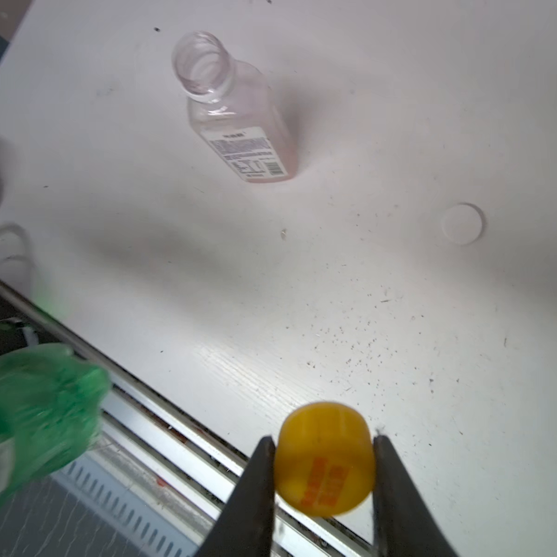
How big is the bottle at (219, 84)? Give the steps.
Physical size ≈ 14.6 cm
Endpoints: (195, 31), (264, 182)
Size in the image = √((264 − 195)² + (182 − 31)²) = 166 px
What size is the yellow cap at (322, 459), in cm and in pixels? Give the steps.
Physical size ≈ 2.6 cm
Endpoints: (275, 459), (374, 459)
Size in the image = 374 − 275 = 99 px
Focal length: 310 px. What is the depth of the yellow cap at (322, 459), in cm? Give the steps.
Depth = focal length × physical size ÷ size in the image = 310 × 2.6 ÷ 99 = 8.1 cm
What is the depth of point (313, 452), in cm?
7.9
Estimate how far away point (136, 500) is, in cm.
34.2
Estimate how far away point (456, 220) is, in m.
0.322
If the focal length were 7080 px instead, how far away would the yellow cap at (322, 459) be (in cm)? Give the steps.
Depth = focal length × physical size ÷ size in the image = 7080 × 2.6 ÷ 99 = 185.9 cm
